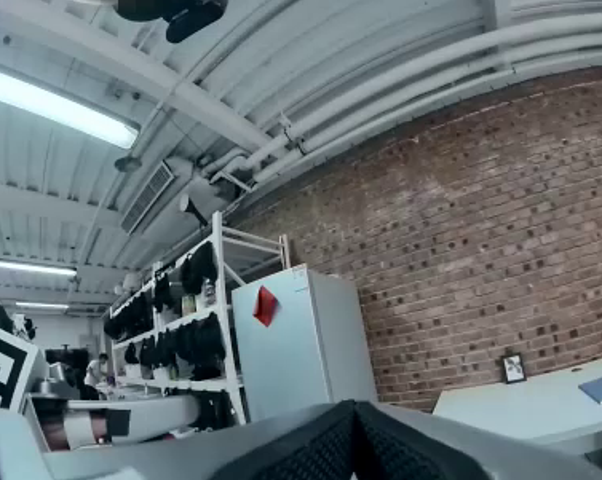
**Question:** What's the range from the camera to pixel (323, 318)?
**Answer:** around 3.3 ft

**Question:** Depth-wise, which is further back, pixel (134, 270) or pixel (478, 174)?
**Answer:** pixel (134, 270)

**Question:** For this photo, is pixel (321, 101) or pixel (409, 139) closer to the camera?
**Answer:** pixel (409, 139)

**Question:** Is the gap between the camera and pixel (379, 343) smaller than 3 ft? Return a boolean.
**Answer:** false

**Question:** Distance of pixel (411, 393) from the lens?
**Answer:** around 3.6 ft

